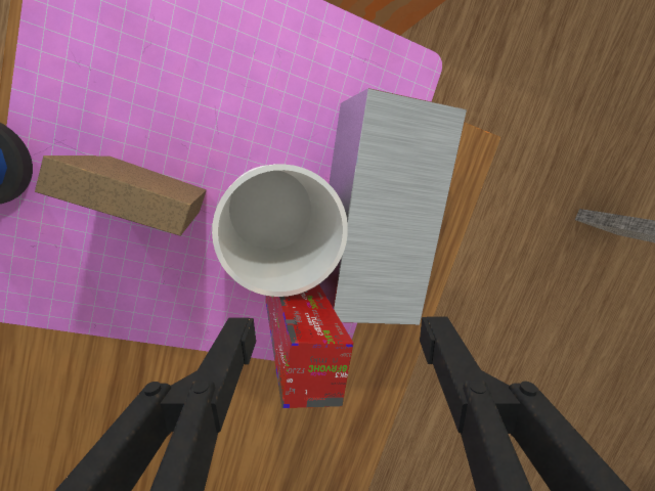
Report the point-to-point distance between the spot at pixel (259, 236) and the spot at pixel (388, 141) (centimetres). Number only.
19.5
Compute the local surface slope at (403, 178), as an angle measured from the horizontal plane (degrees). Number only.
0
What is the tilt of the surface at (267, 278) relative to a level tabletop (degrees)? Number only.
88
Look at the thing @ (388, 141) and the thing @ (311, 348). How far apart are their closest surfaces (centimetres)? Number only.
1.5
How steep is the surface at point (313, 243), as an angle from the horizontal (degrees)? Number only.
88
